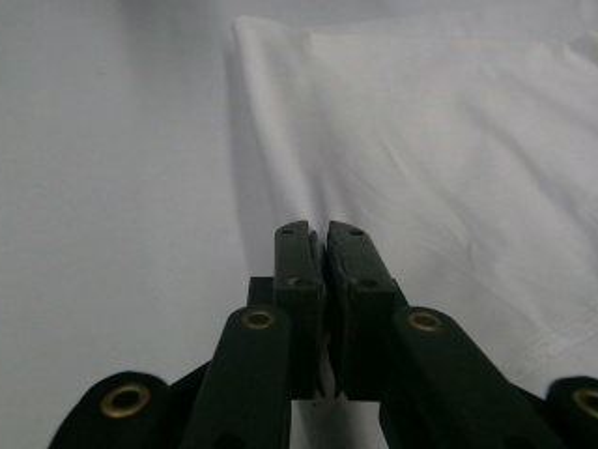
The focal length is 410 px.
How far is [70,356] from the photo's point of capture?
0.399ft

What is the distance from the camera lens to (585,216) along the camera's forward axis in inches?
5.38

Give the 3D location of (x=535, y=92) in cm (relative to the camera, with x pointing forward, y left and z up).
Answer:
(17.5, -9.9, 5.5)

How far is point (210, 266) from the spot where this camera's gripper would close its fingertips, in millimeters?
42

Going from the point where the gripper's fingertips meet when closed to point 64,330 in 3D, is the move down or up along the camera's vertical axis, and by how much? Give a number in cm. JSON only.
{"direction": "down", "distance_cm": 2.7}

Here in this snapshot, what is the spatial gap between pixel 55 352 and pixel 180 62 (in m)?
0.130

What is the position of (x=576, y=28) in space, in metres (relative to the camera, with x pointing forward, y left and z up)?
(0.198, -0.131, 0.093)

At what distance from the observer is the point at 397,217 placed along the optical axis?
0.436 ft

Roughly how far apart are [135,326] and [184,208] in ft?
0.146

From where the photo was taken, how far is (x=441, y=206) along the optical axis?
13.7 centimetres

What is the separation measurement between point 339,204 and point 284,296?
6.9 centimetres

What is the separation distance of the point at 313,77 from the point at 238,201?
0.067 metres

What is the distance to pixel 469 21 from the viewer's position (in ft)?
0.657

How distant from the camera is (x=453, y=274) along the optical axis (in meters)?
0.119

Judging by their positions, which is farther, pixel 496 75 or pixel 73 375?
pixel 496 75

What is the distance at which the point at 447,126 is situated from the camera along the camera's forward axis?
0.539 ft

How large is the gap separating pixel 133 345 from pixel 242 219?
0.179 ft

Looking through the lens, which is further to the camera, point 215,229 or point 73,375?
point 215,229

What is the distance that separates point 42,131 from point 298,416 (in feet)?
0.488

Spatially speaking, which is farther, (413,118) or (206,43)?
(206,43)

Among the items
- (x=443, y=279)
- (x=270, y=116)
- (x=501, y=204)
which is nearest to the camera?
(x=443, y=279)

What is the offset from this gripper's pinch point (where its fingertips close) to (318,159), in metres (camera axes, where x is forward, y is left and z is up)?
(0.038, -0.004, 0.030)

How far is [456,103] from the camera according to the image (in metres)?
0.170

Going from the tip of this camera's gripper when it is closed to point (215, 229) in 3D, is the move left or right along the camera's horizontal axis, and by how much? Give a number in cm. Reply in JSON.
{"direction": "left", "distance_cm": 3.3}

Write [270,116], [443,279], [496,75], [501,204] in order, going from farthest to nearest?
[496,75] > [270,116] > [501,204] > [443,279]

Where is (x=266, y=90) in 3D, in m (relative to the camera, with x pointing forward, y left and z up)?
(0.165, 0.013, 0.054)

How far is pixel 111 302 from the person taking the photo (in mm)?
130
